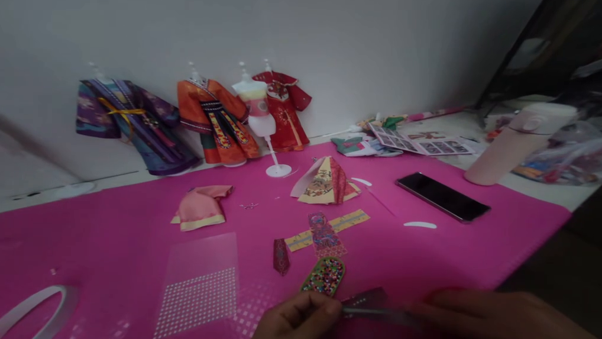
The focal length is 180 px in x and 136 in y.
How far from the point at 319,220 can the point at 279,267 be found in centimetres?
11.2

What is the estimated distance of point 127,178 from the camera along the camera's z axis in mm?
510

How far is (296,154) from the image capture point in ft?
1.800

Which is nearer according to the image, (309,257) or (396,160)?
(309,257)

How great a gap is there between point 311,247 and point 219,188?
24.8cm

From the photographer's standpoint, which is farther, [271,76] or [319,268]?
[271,76]

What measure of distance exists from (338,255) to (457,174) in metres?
0.396

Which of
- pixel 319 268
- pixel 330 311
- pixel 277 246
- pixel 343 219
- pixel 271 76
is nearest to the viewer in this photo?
pixel 330 311

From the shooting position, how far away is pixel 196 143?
1.710 ft

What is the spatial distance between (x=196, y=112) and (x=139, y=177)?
27.7 centimetres

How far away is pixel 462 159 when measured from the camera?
0.465 meters

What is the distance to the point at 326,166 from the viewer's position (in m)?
0.421

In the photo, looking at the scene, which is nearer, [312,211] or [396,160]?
[312,211]

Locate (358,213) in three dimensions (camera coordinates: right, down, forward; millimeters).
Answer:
(107, 107, 320)

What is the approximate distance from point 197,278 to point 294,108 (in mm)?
512

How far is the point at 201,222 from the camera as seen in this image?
1.066ft

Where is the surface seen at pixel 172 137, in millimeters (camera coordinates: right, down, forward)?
(-284, -90, 471)

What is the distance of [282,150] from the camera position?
561mm

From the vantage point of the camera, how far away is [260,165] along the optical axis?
514 mm

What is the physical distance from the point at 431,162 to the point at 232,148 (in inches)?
20.04

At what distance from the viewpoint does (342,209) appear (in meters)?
0.331

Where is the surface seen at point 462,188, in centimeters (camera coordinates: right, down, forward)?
(34.2, 5.2, 34.7)

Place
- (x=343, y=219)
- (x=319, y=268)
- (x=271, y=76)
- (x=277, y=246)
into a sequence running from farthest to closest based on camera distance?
(x=271, y=76) > (x=343, y=219) > (x=277, y=246) > (x=319, y=268)
